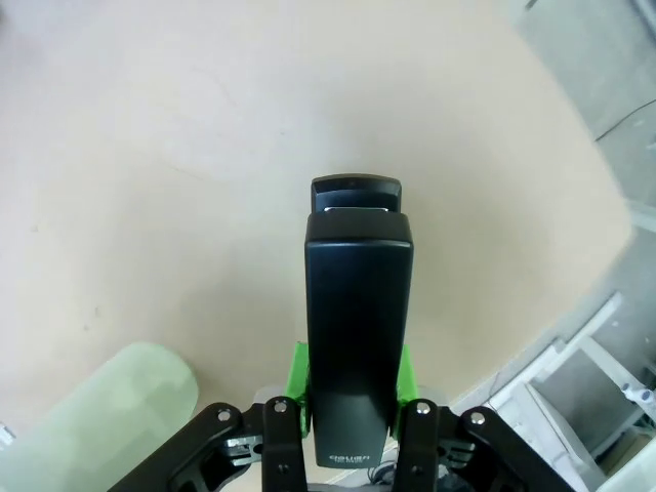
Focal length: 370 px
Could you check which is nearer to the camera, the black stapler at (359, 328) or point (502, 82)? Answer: The black stapler at (359, 328).
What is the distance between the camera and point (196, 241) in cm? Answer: About 20.7 centimeters.
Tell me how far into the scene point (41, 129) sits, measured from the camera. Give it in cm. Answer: About 20.0 centimeters.
